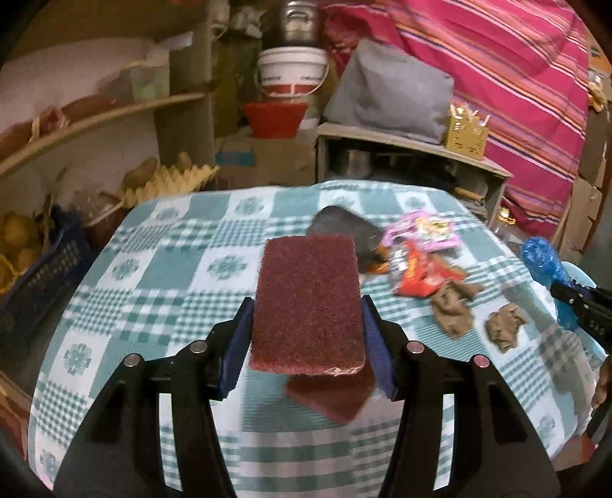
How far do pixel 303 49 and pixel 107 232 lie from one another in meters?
0.908

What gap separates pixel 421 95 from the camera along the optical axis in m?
0.650

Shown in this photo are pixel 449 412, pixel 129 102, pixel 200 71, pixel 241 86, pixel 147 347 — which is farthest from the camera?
pixel 241 86

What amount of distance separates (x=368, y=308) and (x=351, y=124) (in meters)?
0.945

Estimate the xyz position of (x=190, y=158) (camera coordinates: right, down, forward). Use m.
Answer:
(-0.416, -0.305, 0.740)

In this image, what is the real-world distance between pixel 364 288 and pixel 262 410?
167 millimetres

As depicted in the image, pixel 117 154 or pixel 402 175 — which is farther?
pixel 402 175

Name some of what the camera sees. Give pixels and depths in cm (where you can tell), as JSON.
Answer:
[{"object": "green-checked table", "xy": [160, 290], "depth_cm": 23.9}, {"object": "dark crate", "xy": [42, 279]}]

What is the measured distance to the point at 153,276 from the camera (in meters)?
0.258

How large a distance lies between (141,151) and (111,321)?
734 millimetres

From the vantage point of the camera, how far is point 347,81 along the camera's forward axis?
30.61 inches

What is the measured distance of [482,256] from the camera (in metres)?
0.302

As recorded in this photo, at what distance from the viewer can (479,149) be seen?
635 mm

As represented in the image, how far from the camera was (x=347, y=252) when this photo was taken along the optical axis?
137mm

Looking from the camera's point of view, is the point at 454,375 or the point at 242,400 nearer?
the point at 454,375

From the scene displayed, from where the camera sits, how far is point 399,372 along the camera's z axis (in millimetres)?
65

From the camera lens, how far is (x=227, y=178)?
2.550 ft

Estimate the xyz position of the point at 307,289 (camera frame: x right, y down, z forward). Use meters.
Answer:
(0.001, 0.023, 0.121)
